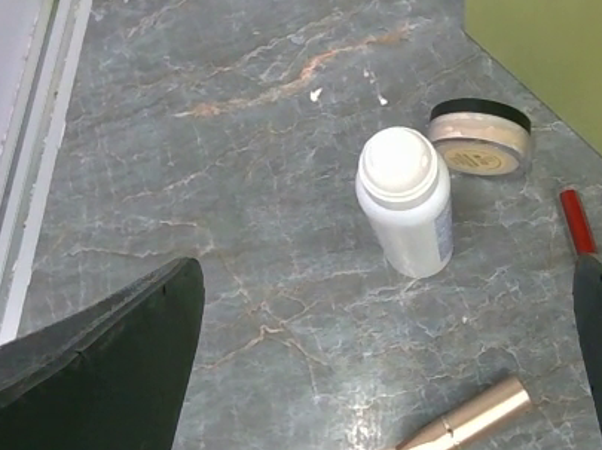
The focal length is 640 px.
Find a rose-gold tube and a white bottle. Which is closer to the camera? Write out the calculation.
Rose-gold tube: pixel (503, 401), depth ≈ 35.5 cm
White bottle: pixel (403, 174), depth ≈ 26.5 cm
Depths: 26.5 < 35.5
Answer: white bottle
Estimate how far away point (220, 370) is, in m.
0.395
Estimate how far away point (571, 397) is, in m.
0.370
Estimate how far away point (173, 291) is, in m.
0.128
